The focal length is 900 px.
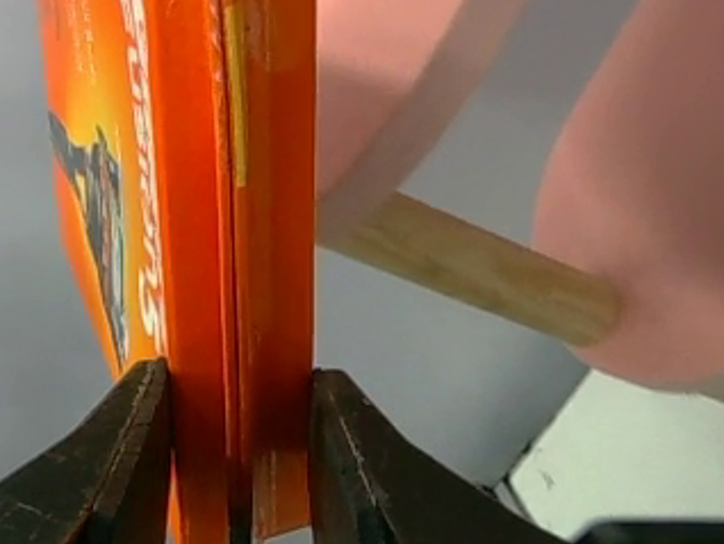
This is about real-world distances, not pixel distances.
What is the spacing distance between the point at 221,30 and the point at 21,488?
0.058m

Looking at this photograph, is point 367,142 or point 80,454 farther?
point 367,142

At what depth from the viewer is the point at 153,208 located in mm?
116

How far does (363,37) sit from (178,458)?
160mm

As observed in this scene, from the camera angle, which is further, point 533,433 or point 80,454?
point 533,433

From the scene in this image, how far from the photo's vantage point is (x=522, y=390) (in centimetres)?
69.8

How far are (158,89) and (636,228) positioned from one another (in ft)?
1.009

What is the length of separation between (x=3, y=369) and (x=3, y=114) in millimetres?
177

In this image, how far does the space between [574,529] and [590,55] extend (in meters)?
0.311

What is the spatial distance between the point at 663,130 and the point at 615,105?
37mm

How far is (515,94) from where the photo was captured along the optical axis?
57.5 cm

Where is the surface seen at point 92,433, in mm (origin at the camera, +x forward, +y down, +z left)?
(106, 20, 33)

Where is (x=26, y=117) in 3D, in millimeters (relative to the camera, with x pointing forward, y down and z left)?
(497, -90, 194)

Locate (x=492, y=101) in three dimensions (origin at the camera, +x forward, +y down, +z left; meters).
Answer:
(0.573, -0.107, -0.080)

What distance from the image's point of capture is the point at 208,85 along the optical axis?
11.1cm

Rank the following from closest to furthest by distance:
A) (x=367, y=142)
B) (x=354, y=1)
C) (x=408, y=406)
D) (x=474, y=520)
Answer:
(x=474, y=520) → (x=367, y=142) → (x=354, y=1) → (x=408, y=406)

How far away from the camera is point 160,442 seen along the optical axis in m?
0.122

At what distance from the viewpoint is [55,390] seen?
589 millimetres

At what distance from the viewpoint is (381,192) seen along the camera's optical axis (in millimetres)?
245

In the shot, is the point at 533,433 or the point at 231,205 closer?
the point at 231,205

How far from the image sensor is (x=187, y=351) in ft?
0.406

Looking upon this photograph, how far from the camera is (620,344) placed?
37.2cm

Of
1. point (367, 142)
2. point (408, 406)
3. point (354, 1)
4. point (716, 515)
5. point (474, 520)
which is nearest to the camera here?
point (474, 520)
